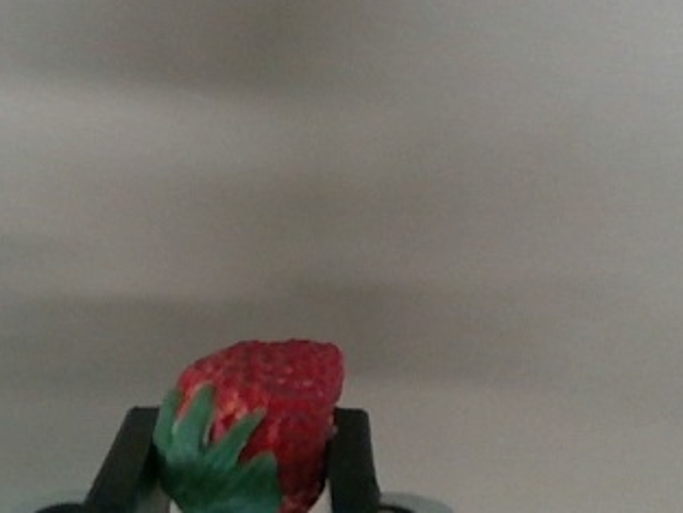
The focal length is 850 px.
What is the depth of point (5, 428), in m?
0.227
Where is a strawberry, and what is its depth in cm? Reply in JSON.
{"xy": [243, 428], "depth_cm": 13.3}
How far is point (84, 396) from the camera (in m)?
0.225
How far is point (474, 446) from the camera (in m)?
0.238
